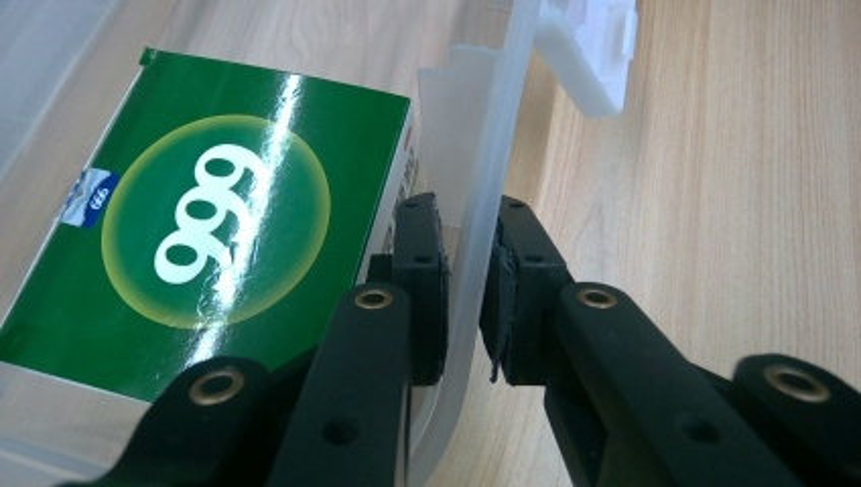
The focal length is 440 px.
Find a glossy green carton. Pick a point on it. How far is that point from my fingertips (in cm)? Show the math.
Where the fingertips would meet: at (470, 251), depth ≈ 11.2 cm
Glossy green carton: at (226, 218), depth ≈ 9.9 cm
Forward = object depth - fingertip depth = 9.9 - 11.2 = -1.3 cm
Right of the fingertips ≈ -5.6 cm
Down from the fingertips ≈ -0.8 cm
Total distance = sqrt(forward^2 + right^2 + down^2) = sqrt((-1.3)^2 + (-5.6)^2 + (-0.8)^2) = 5.8 cm
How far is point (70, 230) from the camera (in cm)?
9.3
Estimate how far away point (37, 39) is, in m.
0.224
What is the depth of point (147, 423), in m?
0.053
